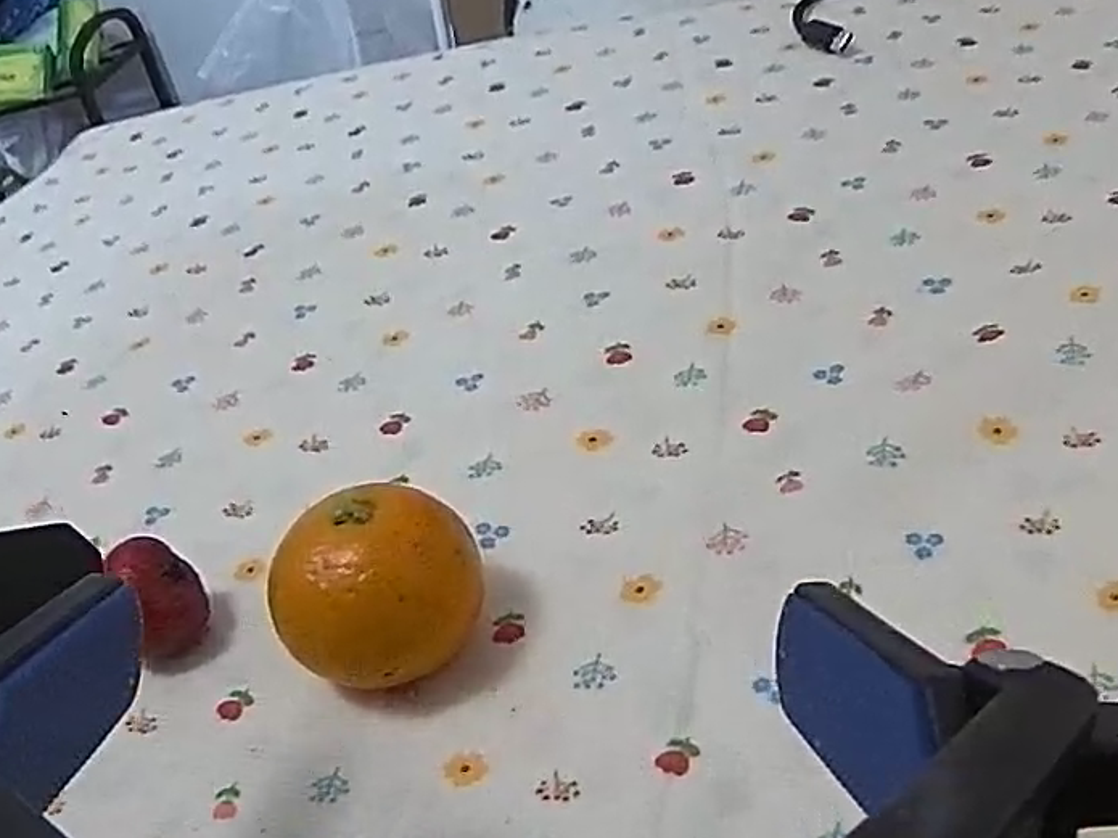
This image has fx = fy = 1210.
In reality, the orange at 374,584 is 0.040 metres wide.
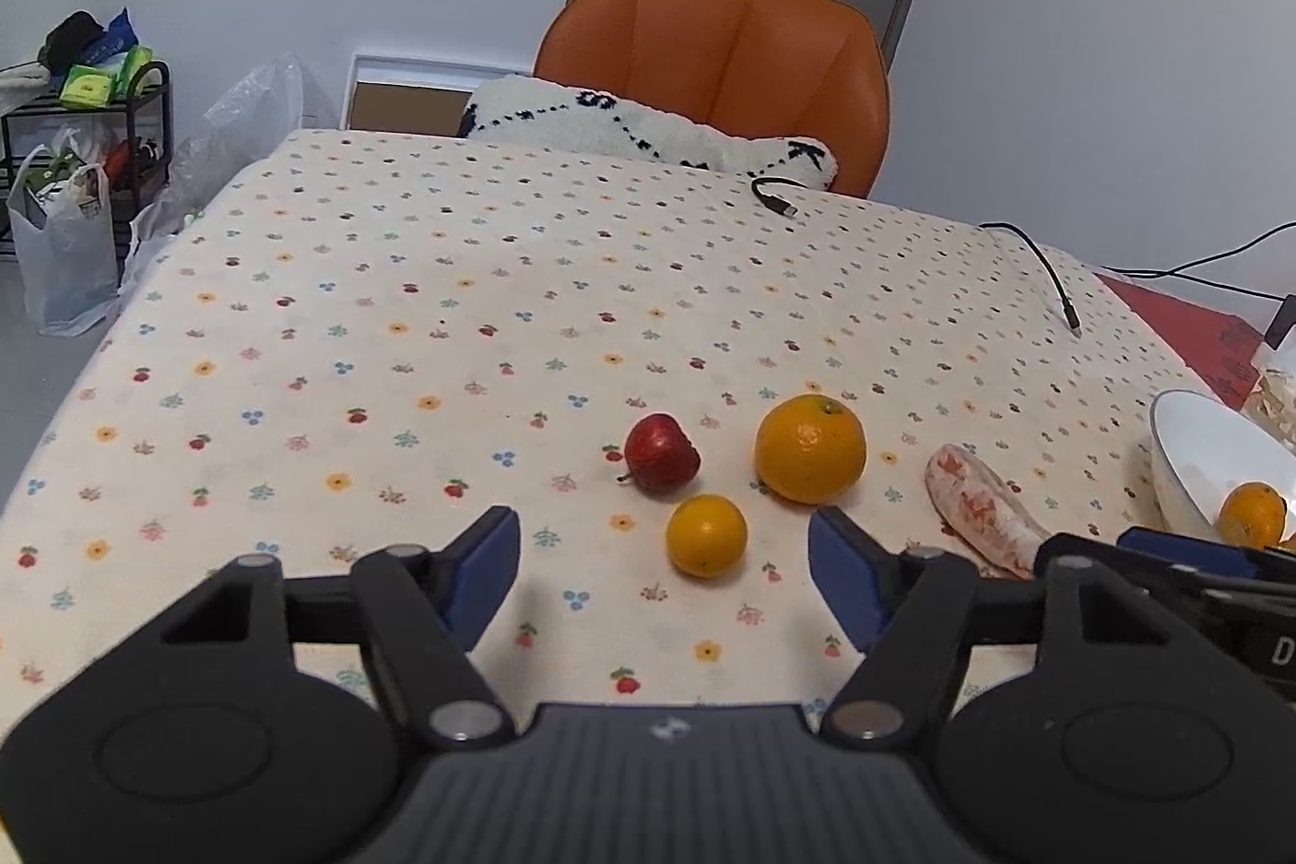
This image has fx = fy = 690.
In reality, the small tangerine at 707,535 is 0.024 metres wide.
